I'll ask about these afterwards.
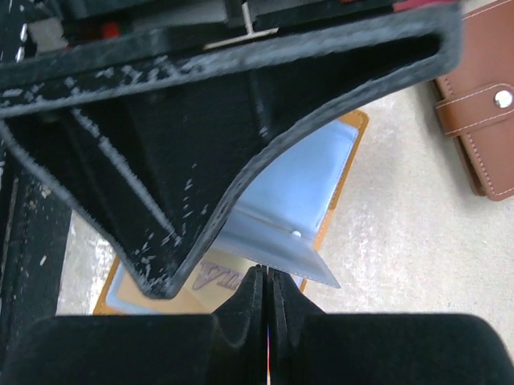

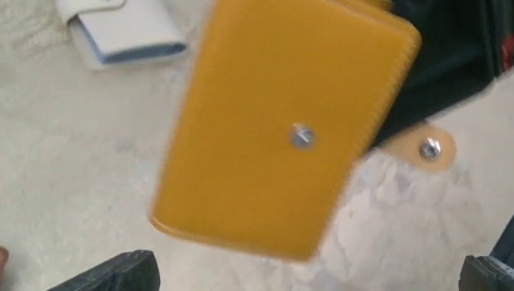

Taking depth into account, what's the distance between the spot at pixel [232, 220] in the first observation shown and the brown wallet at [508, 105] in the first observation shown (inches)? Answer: 6.4
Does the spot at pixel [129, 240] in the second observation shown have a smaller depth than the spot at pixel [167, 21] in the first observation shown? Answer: no
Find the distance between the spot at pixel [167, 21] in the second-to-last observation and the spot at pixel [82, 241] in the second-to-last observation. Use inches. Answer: 5.6
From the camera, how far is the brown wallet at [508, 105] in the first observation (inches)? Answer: 7.3
